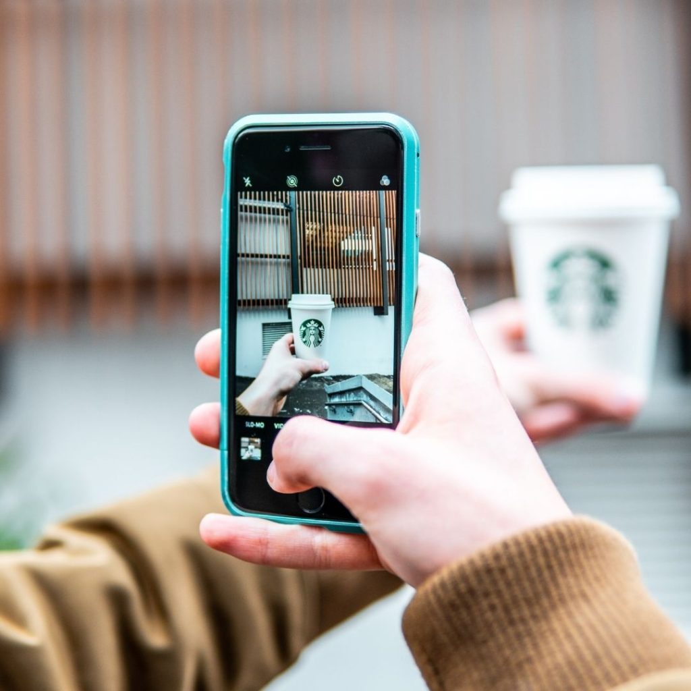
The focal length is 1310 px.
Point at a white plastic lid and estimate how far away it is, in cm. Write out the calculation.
Pixel: (588, 194)
Opposite edges: (501, 196), (675, 193)
Apparent size = sqrt((675 - 501)^2 + (196 - 193)^2) = 174 px
True size ≈ 9.5 cm
Distance = focal length * true size / apparent size = 1310 * 9.5 / 174 = 71.5 cm
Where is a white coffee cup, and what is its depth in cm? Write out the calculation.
Pixel: (592, 264)
Opposite edges: (577, 167), (633, 391)
Apparent size = sqrt((633 - 577)^2 + (391 - 167)^2) = 231 px
True size ≈ 12.0 cm
Distance = focal length * true size / apparent size = 1310 * 12.0 / 231 = 68.1 cm
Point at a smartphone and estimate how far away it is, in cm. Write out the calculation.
Pixel: (313, 289)
Opposite edges: (282, 521), (337, 117)
Apparent size = sqrt((337 - 282)^2 + (521 - 117)^2) = 408 px
True size ≈ 13.5 cm
Distance = focal length * true size / apparent size = 1310 * 13.5 / 408 = 43.3 cm
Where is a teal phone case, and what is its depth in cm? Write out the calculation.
Pixel: (405, 261)
Opposite edges: (257, 517), (357, 113)
Apparent size = sqrt((357 - 257)^2 + (517 - 113)^2) = 416 px
True size ≈ 13.8 cm
Distance = focal length * true size / apparent size = 1310 * 13.8 / 416 = 43.5 cm
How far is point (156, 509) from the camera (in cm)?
61.2
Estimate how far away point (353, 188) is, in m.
0.433
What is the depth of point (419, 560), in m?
0.379
